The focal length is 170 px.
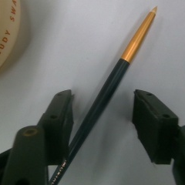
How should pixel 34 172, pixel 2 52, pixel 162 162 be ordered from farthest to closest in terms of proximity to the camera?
pixel 2 52
pixel 162 162
pixel 34 172

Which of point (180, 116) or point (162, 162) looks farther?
point (180, 116)

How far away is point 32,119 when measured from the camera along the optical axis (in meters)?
0.11

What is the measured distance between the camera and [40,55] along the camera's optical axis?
0.11m

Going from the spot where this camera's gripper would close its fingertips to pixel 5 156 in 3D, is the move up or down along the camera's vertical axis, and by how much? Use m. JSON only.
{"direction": "down", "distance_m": 0.017}

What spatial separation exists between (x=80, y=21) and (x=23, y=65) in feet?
0.16

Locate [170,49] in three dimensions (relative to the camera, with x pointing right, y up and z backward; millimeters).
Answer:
(52, 29, -114)

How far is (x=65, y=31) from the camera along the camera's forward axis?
0.373 ft

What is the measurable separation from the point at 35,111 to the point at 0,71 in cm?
3.7

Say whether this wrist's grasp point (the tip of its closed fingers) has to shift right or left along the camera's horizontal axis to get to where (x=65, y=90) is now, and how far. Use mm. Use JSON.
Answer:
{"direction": "left", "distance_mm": 24}

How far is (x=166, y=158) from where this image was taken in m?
0.07

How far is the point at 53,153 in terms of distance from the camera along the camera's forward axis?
0.07 m

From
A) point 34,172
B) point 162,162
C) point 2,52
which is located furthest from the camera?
point 2,52

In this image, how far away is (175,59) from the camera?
114mm

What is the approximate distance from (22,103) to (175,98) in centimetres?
10.4

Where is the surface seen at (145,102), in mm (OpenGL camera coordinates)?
(25, -5, -82)

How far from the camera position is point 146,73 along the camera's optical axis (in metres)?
0.11

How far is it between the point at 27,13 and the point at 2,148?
9.5 centimetres

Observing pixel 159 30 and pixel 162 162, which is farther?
pixel 159 30

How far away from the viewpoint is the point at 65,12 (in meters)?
0.11

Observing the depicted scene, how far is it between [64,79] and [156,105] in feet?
0.20

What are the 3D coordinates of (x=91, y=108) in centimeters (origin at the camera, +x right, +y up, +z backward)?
(-0.1, -1.1, -11.1)

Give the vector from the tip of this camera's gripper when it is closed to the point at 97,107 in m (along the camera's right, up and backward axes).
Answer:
(-0.003, -0.002, 0.004)

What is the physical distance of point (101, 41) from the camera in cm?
11.4

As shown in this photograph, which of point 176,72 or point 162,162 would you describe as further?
point 176,72

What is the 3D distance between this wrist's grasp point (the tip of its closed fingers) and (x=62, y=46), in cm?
4.7
